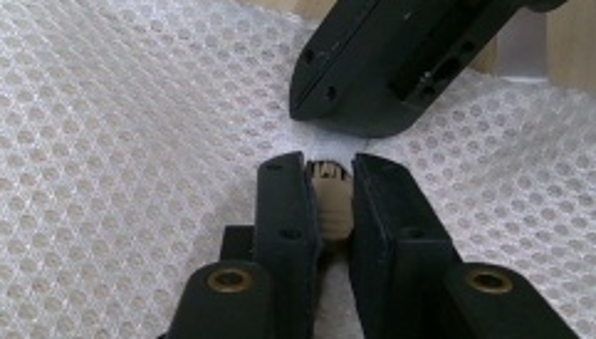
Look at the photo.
The point at (181,87) is farther from the camera than the point at (416,216) by 45 mm.
The camera sees the point at (389,43) at a depth of 95 mm.
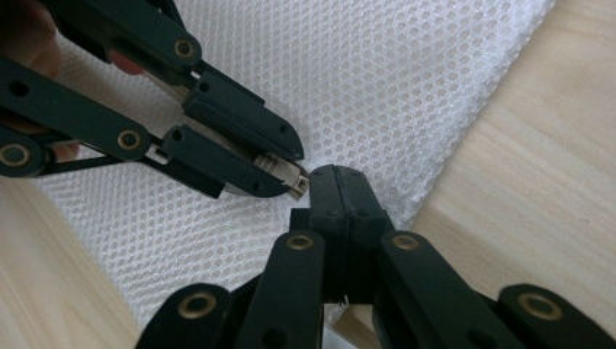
The camera sees the point at (496,26) at a depth of 110 mm.
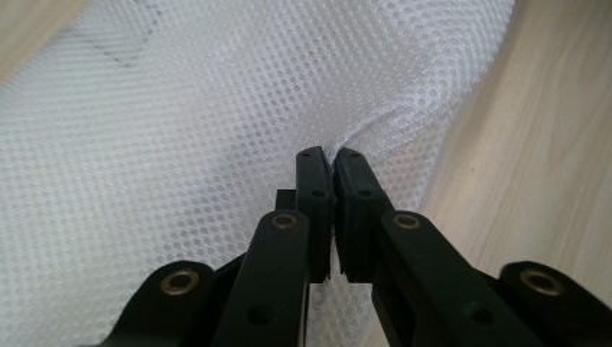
The camera sees the point at (121,266) at a depth of 123 mm.
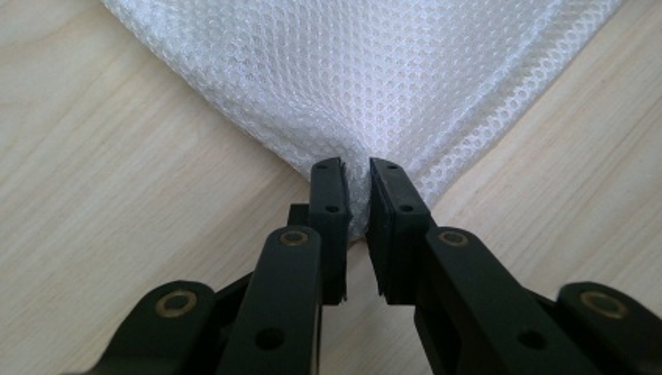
The camera sees the point at (100,52) at a depth of 118 mm.
